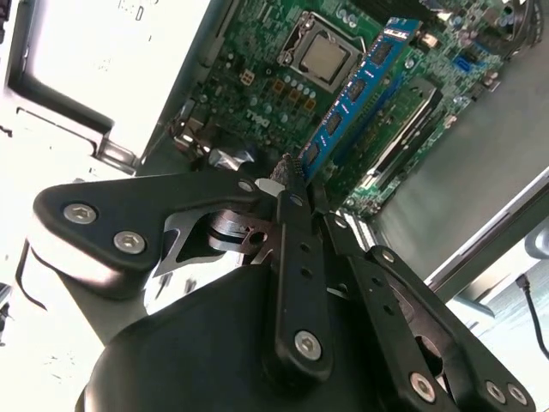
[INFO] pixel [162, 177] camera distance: 10.2 cm.
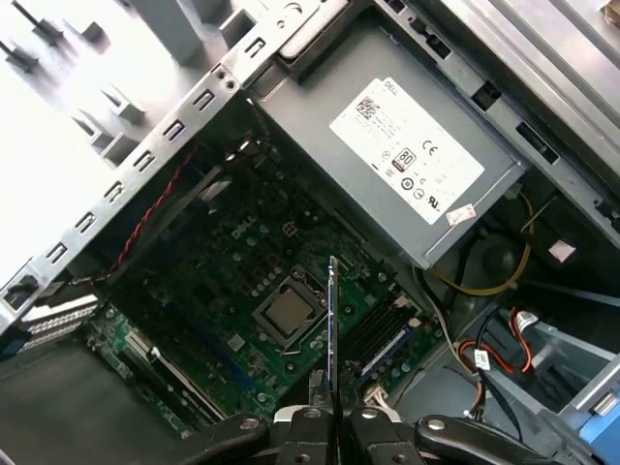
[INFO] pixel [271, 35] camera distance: 19.6 cm.
